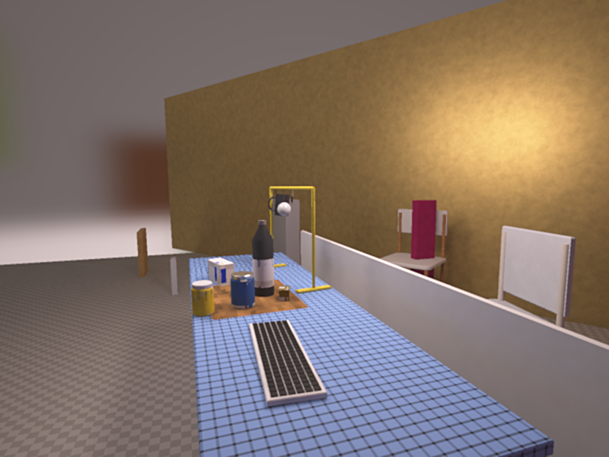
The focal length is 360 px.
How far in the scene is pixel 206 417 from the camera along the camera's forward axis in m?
0.71

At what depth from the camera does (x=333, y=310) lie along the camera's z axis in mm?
1315

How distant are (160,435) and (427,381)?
50.25 inches

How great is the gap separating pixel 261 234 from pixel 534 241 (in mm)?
1238

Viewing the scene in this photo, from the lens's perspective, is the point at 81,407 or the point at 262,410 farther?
the point at 81,407

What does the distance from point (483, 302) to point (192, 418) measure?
1.39m

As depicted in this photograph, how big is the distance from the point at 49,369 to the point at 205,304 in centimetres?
155.1

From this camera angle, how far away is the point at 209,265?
172.5 centimetres

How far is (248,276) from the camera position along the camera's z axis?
4.342 ft

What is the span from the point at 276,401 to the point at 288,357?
0.585 feet

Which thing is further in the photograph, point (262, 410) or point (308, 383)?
point (308, 383)

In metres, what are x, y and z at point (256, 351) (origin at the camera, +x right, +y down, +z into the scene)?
(-0.128, 0.330, 0.964)

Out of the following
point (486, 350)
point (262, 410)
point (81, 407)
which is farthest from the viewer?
point (81, 407)

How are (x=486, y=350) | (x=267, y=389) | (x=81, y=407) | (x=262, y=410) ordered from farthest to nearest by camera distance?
(x=81, y=407) → (x=486, y=350) → (x=267, y=389) → (x=262, y=410)

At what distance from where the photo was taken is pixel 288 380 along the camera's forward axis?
2.671ft

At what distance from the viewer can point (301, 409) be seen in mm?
736

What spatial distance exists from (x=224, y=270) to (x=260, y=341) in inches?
26.53

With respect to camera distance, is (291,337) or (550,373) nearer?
(550,373)

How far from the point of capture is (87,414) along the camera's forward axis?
5.566 feet

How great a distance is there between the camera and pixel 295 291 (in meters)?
1.54

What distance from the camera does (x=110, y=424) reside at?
1.62m

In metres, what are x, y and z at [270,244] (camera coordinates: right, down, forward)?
(-0.138, 0.064, 1.466)

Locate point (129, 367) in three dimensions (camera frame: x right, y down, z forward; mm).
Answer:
(-1043, 825, 2136)
